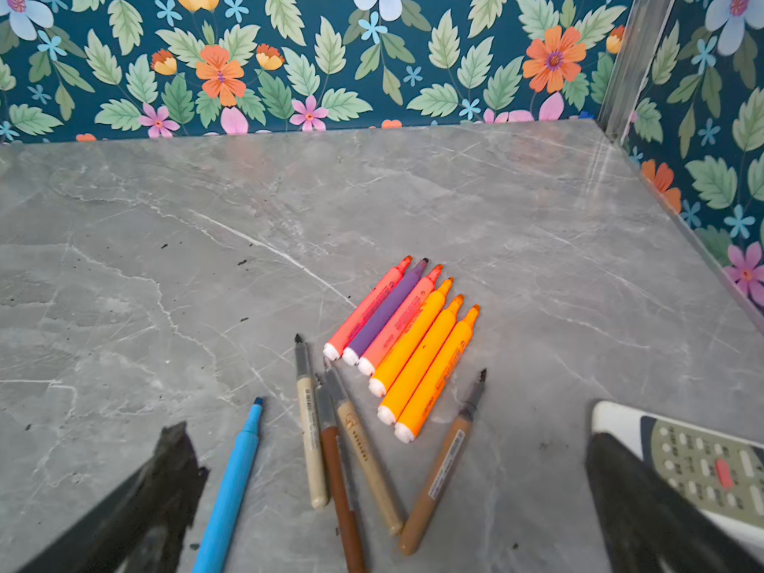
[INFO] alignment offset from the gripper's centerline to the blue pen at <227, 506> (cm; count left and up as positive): 10, -16
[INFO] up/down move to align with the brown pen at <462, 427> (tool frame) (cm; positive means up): -14
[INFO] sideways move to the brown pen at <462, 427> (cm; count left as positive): -5
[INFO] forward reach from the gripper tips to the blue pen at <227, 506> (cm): 8
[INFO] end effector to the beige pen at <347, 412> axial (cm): 13
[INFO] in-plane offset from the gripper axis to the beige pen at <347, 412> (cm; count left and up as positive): 3, -14
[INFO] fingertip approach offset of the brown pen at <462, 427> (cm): 12
